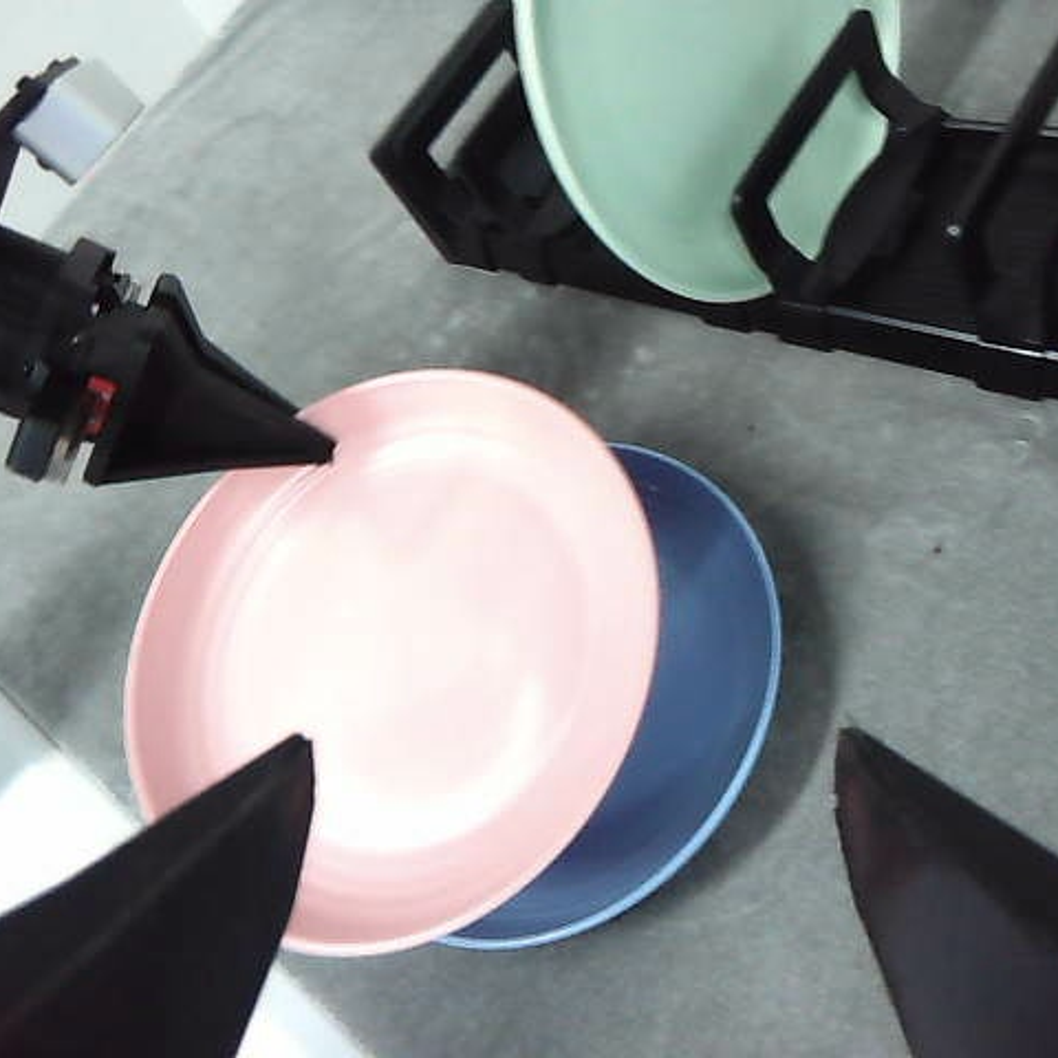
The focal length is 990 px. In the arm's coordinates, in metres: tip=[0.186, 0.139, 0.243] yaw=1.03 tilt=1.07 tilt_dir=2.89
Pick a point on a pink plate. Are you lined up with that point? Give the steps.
Pink plate: at (428, 605)
Going straight down, the gripper lands at: (932, 1045)
Offset right in the image ≈ -0.133 m
Offset up in the image ≈ 0.140 m
Image right, in the arm's axes = (cos(yaw), sin(yaw)) = (cos(1.03), sin(1.03)) = (0.515, 0.857)
Image up, in the arm's axes = (-sin(yaw), cos(yaw)) = (-0.857, 0.515)
Move = offset right × image right + offset up × image up = -0.133 × (0.515, 0.857) + 0.140 × (-0.857, 0.515) = (-0.188, -0.042) m
Target = tip + move = (0.186, 0.139) + (-0.188, -0.042) = (-0.002, 0.097) m
Length of the move = √((-0.188)² + (-0.042)²) = 0.193 m
Lined up (within 0.02 m)? 0.193 ≥ 0.02, so no
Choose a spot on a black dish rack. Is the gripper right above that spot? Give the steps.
Black dish rack: at (1026, 258)
Going straight down, the gripper lands at: (932, 1045)
Offset right in the image ≈ 0.094 m
Offset up in the image ≈ 0.263 m
Image right, in the arm's axes = (cos(yaw), sin(yaw)) = (cos(1.03), sin(1.03)) = (0.515, 0.857)
Image up, in the arm's axes = (-sin(yaw), cos(yaw)) = (-0.857, 0.515)
Move = offset right × image right + offset up × image up = 0.094 × (0.515, 0.857) + 0.263 × (-0.857, 0.515) = (-0.177, 0.216) m
Target = tip + move = (0.186, 0.139) + (-0.177, 0.216) = (0.009, 0.355) m
Length of the move = √((-0.177)² + 0.216²) = 0.279 m
Lined up (within 0.02 m)? 0.279 ≥ 0.02, so no
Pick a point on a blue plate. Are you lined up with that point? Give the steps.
Blue plate: at (688, 765)
Going straight down, the gripper lands at: (932, 1045)
Offset right in the image ≈ -0.060 m
Offset up in the image ≈ 0.088 m
Image right, in the arm's axes = (cos(yaw), sin(yaw)) = (cos(1.03), sin(1.03)) = (0.515, 0.857)
Image up, in the arm's axes = (-sin(yaw), cos(yaw)) = (-0.857, 0.515)
Move = offset right × image right + offset up × image up = -0.060 × (0.515, 0.857) + 0.088 × (-0.857, 0.515) = (-0.106, -0.006) m
Target = tip + move = (0.186, 0.139) + (-0.106, -0.006) = (0.080, 0.133) m
Length of the move = √((-0.106)² + (-0.006)²) = 0.106 m
Lined up (within 0.02 m)? 0.106 ≥ 0.02, so no
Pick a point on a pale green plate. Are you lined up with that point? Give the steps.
Pale green plate: at (657, 98)
Going straight down, the gripper lands at: (932, 1045)
Offset right in the image ≈ -0.015 m
Offset up in the image ≈ 0.315 m
Image right, in the arm's axes = (cos(yaw), sin(yaw)) = (cos(1.03), sin(1.03)) = (0.515, 0.857)
Image up, in the arm's axes = (-sin(yaw), cos(yaw)) = (-0.857, 0.515)
Move = offset right × image right + offset up × image up = -0.015 × (0.515, 0.857) + 0.315 × (-0.857, 0.515) = (-0.278, 0.149) m
Target = tip + move = (0.186, 0.139) + (-0.278, 0.149) = (-0.092, 0.288) m
Length of the move = √((-0.278)² + 0.149²) = 0.315 m
Lined up (within 0.02 m)? 0.315 ≥ 0.02, so no
